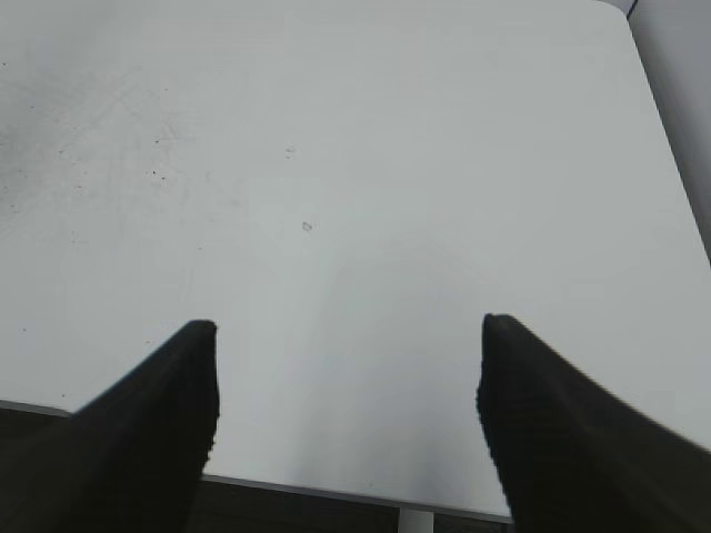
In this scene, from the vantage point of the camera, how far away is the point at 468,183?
0.46 meters

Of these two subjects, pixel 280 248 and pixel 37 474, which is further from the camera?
pixel 280 248

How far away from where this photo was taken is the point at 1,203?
15.82 inches

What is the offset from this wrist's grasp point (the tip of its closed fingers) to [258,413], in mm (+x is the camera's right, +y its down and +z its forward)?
(-59, 75, 208)

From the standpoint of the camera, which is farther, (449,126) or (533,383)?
(449,126)

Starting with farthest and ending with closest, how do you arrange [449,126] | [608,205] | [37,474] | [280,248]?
[449,126]
[608,205]
[280,248]
[37,474]

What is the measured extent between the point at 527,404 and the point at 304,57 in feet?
1.64

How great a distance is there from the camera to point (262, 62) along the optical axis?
1.729ft

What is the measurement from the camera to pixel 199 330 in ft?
0.36

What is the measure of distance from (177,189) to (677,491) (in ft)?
1.35

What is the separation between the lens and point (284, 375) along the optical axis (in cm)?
34.5

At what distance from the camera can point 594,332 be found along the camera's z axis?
38.4 cm

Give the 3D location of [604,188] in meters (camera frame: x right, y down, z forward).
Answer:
(0.211, -0.050, 0.469)

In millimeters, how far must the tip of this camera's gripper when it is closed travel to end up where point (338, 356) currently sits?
239

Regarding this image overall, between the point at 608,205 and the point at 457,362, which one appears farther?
the point at 608,205

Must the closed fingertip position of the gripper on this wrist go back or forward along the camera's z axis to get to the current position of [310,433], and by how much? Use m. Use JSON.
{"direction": "forward", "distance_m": 0.204}

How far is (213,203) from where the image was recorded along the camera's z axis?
0.42 meters

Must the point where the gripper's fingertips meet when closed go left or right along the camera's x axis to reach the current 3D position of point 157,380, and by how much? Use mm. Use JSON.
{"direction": "left", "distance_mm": 32}

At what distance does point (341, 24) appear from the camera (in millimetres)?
576

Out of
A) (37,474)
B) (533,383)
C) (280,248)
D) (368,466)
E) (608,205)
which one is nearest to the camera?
(37,474)

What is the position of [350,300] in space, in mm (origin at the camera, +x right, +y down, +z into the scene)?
(-5, 38, 381)

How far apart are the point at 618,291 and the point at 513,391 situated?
1.145 feet

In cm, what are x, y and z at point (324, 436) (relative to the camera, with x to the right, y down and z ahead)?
(-2.0, 11.3, 32.5)

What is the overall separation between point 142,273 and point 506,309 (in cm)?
25.6

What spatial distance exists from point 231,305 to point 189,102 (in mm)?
212

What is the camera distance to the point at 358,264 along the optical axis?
40.0cm
